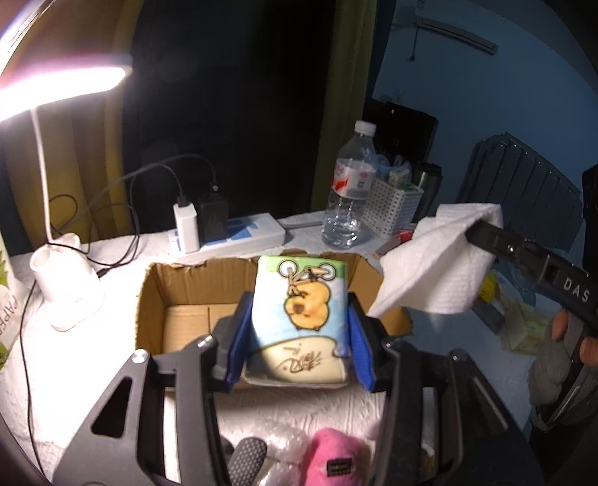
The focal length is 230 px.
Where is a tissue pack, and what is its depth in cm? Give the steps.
Pixel: (299, 333)
Edges: (251, 319), (347, 324)
Apparent span = sqrt((347 - 251)^2 + (324 - 319)^2) = 96 px
True span: about 4.2 cm
Depth = focal length * true span / apparent span = 230 * 4.2 / 96 = 10.1 cm
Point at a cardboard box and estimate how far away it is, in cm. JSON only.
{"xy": [183, 301], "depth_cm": 24.2}
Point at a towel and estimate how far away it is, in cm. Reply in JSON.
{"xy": [434, 272], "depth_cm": 14.0}
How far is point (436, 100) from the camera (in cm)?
146.4
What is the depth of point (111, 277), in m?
0.249
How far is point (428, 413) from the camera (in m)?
0.172
